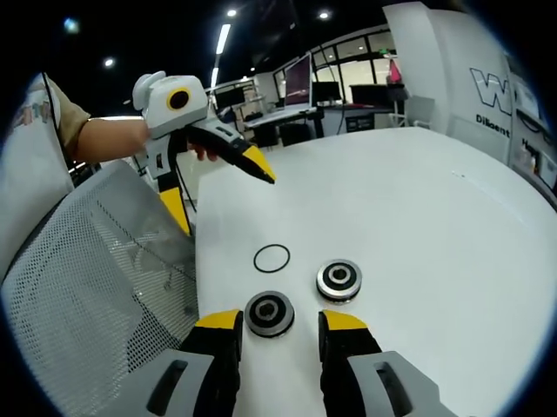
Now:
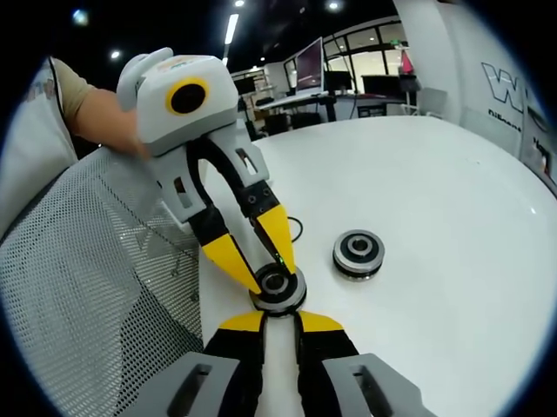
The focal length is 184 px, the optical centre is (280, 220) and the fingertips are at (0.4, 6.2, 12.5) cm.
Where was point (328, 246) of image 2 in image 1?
[313, 272]
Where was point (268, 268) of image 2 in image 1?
[261, 296]
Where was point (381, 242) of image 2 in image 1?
[359, 270]
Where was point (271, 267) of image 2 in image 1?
[264, 295]
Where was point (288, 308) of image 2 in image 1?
[278, 331]
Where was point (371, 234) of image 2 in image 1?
[350, 262]
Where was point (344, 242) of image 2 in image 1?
[325, 272]
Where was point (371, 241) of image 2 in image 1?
[349, 270]
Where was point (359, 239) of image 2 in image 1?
[339, 268]
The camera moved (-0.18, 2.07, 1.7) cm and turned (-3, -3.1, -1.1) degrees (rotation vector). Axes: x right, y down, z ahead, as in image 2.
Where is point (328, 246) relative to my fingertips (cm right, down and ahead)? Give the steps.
Same point in image 1: (313, 272)
Lens distortion: too large to triangulate
Depth ≈ 16.7 cm
Right of the camera = (x − centre x) × depth ÷ focal length = (328 − 280) × 16.7 ÷ 184 = 4.4 cm
Down from the camera = (y − centre y) × depth ÷ focal length = (246 − 220) × 16.7 ÷ 184 = 2.4 cm
From the fingertips = (right, down, depth) − fingertips = (4.4, 2.4, 16.7) − (0.4, 6.2, 12.5) = (4.0, -3.8, 4.2) cm
Between the fingers? no
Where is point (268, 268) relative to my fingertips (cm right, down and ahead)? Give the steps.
Same point in image 1: (261, 296)
Lens distortion: too large to triangulate
Depth ≈ 13.7 cm
Right of the camera = (x − centre x) × depth ÷ focal length = (268 − 280) × 13.7 ÷ 184 = -0.9 cm
Down from the camera = (y − centre y) × depth ÷ focal length = (268 − 220) × 13.7 ÷ 184 = 3.6 cm
From the fingertips = (right, down, depth) − fingertips = (-0.9, 3.6, 13.7) − (0.4, 6.2, 12.5) = (-1.3, -2.6, 1.2) cm
Between the fingers? no
